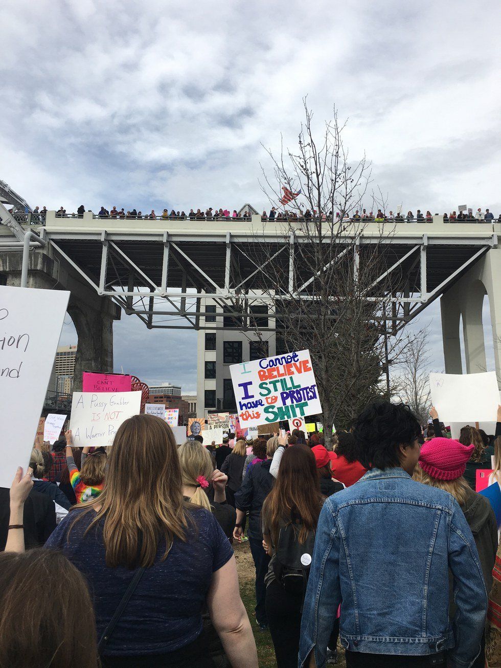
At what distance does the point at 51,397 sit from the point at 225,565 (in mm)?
38237

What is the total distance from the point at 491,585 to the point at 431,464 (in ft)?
2.36

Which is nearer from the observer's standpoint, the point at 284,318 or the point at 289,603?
the point at 289,603

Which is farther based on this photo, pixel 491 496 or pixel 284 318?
pixel 284 318

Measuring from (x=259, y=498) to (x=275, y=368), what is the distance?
305 cm

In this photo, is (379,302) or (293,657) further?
(379,302)

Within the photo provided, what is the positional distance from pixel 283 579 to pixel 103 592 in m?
1.88

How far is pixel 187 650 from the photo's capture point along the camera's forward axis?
82.7 inches

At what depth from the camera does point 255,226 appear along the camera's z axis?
1171 inches

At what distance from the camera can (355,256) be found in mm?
13930

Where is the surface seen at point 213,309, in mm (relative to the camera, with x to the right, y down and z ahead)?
(-4274, -2899, 65438)

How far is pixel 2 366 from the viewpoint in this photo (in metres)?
2.93

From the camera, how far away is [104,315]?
3903 cm

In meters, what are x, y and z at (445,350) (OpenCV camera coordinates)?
(13.24, 1.09, 38.00)

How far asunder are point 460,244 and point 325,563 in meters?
29.8

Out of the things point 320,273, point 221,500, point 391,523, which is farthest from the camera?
point 320,273

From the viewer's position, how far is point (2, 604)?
116 cm

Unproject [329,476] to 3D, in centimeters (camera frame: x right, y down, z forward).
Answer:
(81, 146, 571)

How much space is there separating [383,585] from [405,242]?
28.0 metres

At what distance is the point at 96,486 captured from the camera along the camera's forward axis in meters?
5.18

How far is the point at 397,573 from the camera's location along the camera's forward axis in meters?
2.40

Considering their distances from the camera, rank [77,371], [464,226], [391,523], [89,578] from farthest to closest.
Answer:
[77,371], [464,226], [391,523], [89,578]

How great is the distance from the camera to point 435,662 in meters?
2.36
